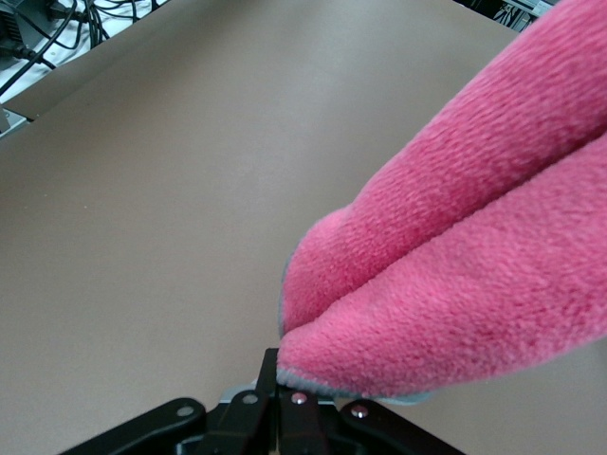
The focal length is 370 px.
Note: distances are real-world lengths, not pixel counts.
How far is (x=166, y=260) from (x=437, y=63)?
799 millimetres

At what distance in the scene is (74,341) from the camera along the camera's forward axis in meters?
0.31

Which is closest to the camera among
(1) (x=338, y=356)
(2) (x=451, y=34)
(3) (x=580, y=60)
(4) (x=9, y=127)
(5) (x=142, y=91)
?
(3) (x=580, y=60)

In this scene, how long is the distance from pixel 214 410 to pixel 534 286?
102 millimetres

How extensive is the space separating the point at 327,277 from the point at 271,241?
299 mm

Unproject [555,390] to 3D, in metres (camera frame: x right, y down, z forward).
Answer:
(0.288, 0.184, 0.422)

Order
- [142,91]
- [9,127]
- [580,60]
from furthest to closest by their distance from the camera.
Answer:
[142,91] > [9,127] > [580,60]

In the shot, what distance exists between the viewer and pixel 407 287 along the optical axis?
0.359 ft

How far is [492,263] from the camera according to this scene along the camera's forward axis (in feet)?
0.31

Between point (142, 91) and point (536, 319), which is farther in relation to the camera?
point (142, 91)

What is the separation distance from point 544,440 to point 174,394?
0.38 m

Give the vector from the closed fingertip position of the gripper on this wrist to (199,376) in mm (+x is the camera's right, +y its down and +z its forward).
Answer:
(-84, 66, 159)

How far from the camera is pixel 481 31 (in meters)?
1.11

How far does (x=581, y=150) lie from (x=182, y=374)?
1.064ft

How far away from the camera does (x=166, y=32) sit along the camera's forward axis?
618 millimetres

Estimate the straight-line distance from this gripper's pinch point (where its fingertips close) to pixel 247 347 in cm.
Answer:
19.8

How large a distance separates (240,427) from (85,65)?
0.58 metres

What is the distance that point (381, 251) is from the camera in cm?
12.2

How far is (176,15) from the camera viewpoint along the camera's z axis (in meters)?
0.66

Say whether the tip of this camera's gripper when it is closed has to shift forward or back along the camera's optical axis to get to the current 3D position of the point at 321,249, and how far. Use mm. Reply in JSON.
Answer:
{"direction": "back", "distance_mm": 24}

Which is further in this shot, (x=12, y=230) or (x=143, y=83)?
(x=143, y=83)

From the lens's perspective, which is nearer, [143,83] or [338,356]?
[338,356]

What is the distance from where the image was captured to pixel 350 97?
0.66m

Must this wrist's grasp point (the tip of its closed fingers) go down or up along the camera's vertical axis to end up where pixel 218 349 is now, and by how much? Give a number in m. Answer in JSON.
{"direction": "down", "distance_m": 0.047}

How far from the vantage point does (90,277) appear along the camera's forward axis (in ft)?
1.14

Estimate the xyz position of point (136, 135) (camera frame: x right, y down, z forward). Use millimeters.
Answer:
(-217, -123, 465)

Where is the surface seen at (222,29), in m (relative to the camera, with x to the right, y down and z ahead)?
(-0.155, -0.373, 0.675)
